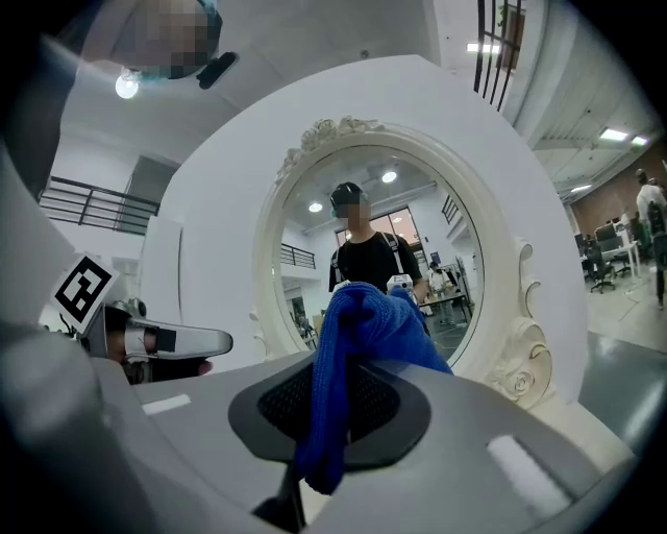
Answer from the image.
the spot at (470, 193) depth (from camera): 20.0 cm.
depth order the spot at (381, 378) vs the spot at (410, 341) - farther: The spot at (410, 341).
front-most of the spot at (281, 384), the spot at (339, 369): The spot at (281, 384).
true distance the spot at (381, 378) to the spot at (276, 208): 42.9 cm.
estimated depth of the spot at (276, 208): 39.1 cm.
